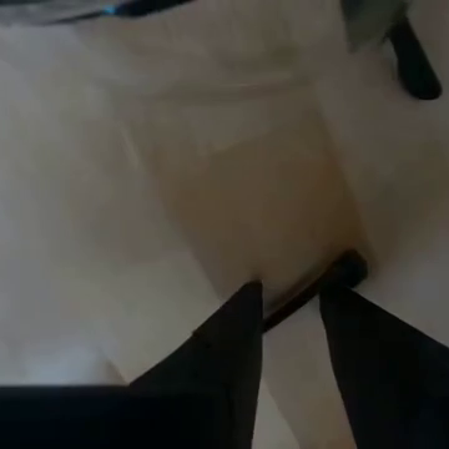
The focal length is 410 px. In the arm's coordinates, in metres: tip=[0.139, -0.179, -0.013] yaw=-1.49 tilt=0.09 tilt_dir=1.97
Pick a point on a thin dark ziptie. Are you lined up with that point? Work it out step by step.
Thin dark ziptie: pixel (312, 283)
Spot straight below the gripper: (299, 298)
Error right in the image ≈ 0.003 m
Error up in the image ≈ 0.005 m
Image right, in the arm's axes = (cos(yaw), sin(yaw)) = (cos(-1.49), sin(-1.49)) = (0.081, -0.997)
Image up, in the arm's axes = (-sin(yaw), cos(yaw)) = (0.997, 0.081)
Move = error right · image right + error up · image up = 0.003 · (0.081, -0.997) + 0.005 · (0.997, 0.081) = (0.005, -0.003) m
Goal = tip + move = (0.139, -0.179) + (0.005, -0.003) = (0.144, -0.182) m
Length of the move = √(0.005² + (-0.003)²) = 0.006 m
Lined up (within 0.02 m)? 0.006 < 0.02, so yes
